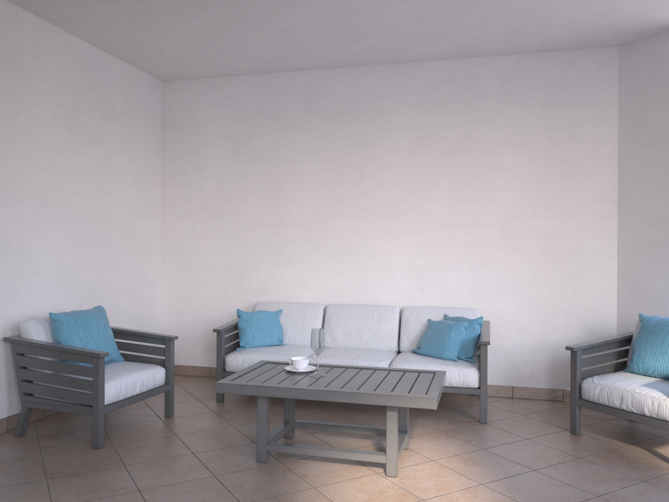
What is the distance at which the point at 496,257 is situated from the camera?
4923 mm

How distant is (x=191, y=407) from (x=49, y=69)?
275cm

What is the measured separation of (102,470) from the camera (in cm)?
323

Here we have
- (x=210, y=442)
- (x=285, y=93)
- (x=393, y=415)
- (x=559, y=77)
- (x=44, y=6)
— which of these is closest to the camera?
(x=393, y=415)

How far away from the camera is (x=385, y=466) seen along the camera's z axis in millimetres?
3328

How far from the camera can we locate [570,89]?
4.77m

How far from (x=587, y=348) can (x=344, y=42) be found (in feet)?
9.60

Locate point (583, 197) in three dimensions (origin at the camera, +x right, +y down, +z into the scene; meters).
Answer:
(2.04, -0.44, 4.75)

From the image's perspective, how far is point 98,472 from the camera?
127 inches

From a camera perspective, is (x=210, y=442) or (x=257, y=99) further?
(x=257, y=99)

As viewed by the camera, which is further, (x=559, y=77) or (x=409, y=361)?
(x=559, y=77)

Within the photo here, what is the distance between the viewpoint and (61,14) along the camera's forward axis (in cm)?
412

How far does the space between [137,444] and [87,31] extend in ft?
10.1

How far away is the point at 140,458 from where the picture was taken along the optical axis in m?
3.43

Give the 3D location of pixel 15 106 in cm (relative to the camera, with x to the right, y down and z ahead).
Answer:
(-218, -99, 397)

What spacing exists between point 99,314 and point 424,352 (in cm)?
245

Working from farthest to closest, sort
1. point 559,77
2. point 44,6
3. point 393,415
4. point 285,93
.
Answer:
point 285,93
point 559,77
point 44,6
point 393,415

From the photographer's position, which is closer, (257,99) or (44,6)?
(44,6)

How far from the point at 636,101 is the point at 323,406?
11.3ft

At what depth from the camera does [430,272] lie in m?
5.07

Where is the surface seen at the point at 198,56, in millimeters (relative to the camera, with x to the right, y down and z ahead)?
(-1174, -1676, 4995)

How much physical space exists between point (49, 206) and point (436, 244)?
3.10 metres

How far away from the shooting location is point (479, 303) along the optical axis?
4.96m
